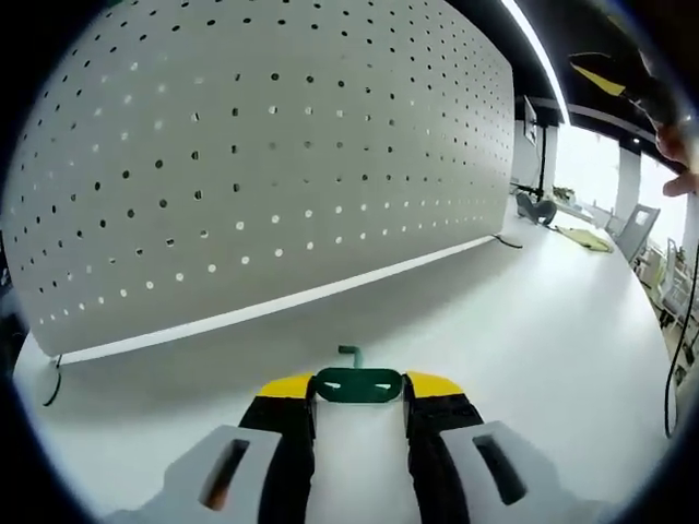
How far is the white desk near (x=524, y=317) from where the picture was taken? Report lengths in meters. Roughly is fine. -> Approx. 0.17 meters.
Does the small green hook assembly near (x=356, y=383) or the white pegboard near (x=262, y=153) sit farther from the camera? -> The white pegboard.
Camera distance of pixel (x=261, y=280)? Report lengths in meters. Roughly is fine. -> Approx. 0.17 meters.
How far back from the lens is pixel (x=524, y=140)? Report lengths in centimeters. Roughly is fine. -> Approx. 348 centimeters.
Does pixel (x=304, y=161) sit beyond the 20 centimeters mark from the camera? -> No.
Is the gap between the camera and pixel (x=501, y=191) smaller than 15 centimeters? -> No.
